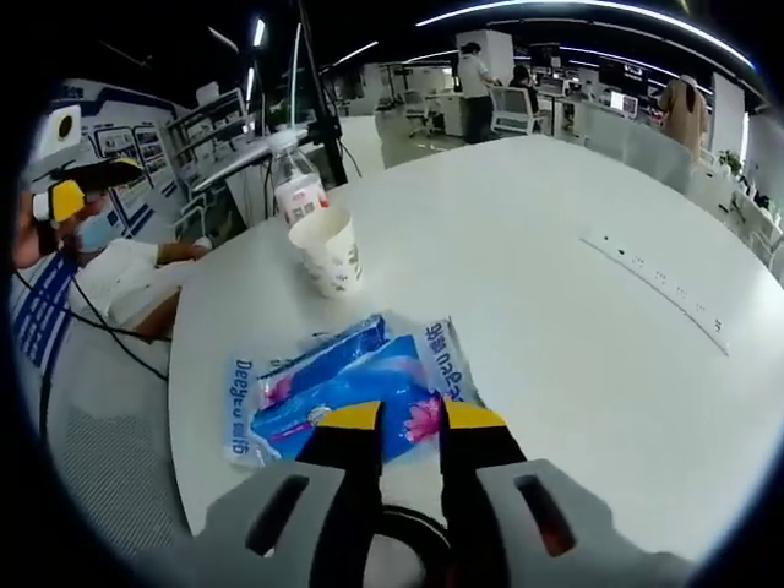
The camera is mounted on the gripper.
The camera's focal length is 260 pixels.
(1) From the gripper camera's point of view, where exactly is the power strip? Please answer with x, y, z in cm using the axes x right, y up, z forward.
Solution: (29.3, 6.5, 28.7)
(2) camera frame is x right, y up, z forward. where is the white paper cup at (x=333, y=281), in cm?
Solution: (-7.0, 0.6, 25.4)
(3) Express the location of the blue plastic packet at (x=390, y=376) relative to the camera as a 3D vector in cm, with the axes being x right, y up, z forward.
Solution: (-0.9, -6.2, 17.0)
